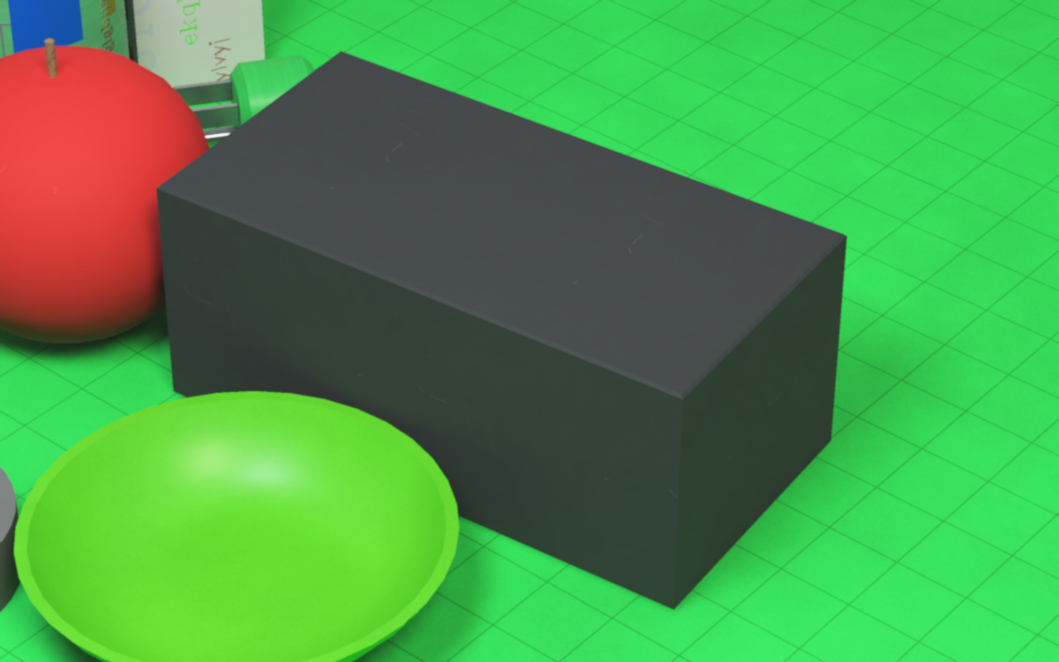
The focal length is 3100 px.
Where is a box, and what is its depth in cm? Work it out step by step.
Pixel: (513, 314)
Opposite edges: (157, 202), (825, 446)
Apparent size = √((825 − 157)² + (446 − 202)²) = 711 px
Actual size ≈ 17.8 cm
Depth = focal length × actual size ÷ apparent size = 3100 × 17.8 ÷ 711 = 77.6 cm
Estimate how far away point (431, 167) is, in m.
0.773
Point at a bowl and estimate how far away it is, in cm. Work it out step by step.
Pixel: (237, 533)
Opposite edges: (16, 526), (458, 526)
Apparent size = 458 − 16 = 442 px
Actual size ≈ 10.4 cm
Depth = focal length × actual size ÷ apparent size = 3100 × 10.4 ÷ 442 = 72.9 cm
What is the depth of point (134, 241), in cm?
78.4
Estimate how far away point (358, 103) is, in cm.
79.6
